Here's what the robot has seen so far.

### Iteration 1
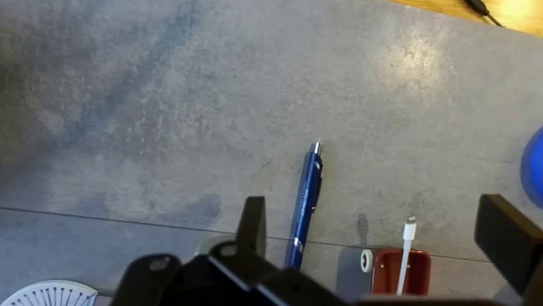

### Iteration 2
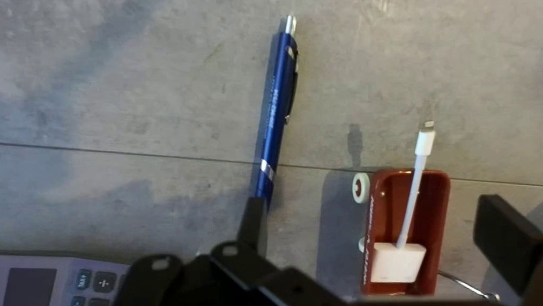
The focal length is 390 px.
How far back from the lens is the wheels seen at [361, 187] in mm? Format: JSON {"estimate_mm": 256}
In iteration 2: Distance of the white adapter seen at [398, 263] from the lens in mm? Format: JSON {"estimate_mm": 247}
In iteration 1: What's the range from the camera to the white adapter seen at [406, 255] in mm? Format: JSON {"estimate_mm": 317}
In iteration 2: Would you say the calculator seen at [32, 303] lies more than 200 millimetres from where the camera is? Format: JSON {"estimate": true}
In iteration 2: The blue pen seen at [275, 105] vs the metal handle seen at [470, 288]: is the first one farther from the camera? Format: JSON {"estimate": false}
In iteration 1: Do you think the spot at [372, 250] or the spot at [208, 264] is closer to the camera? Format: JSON {"estimate": "spot at [208, 264]"}
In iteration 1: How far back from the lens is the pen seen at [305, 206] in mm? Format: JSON {"estimate_mm": 342}
